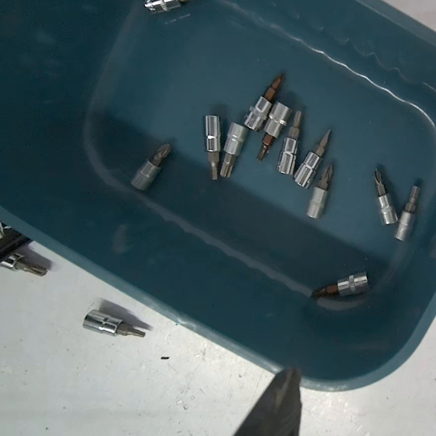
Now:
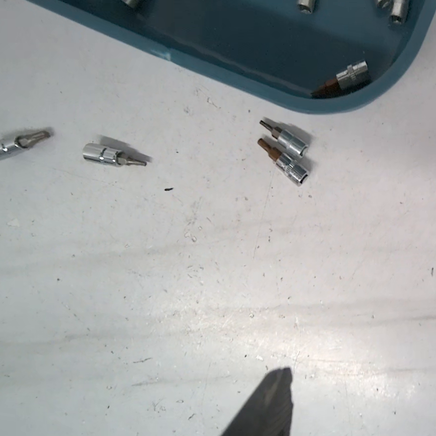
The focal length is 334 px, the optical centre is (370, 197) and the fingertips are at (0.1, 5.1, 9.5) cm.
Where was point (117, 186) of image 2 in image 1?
[114, 348]
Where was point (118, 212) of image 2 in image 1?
[113, 372]
